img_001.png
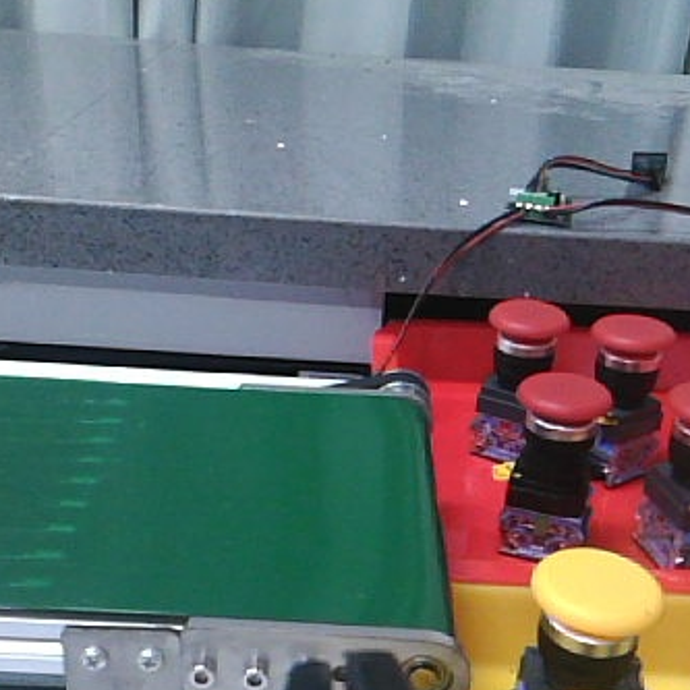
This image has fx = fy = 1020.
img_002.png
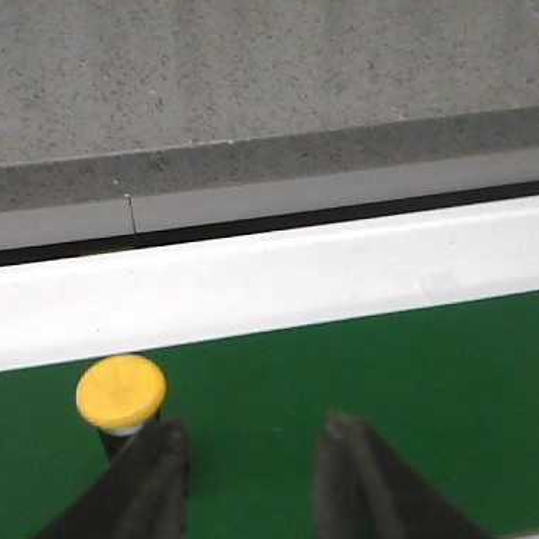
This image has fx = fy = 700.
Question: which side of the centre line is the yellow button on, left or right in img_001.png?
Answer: Right.

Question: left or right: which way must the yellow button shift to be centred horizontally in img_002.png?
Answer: Right.

